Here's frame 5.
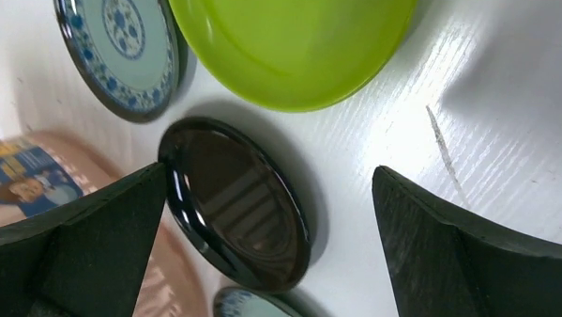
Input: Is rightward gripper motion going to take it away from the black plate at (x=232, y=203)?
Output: yes
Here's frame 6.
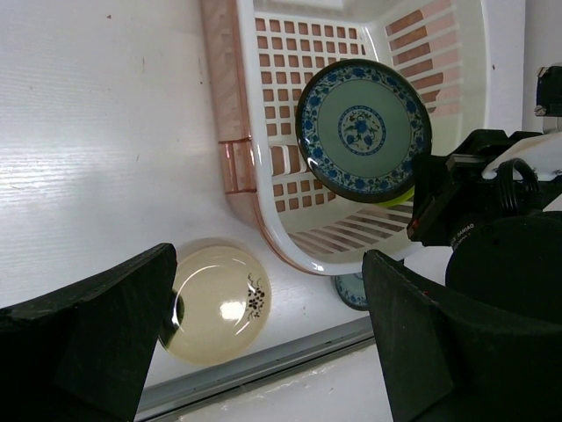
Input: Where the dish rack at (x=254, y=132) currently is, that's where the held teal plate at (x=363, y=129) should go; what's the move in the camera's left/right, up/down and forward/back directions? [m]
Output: 0.110 m left / 0.026 m down / 0.098 m back
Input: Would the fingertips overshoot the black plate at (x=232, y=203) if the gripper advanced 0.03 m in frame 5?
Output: no
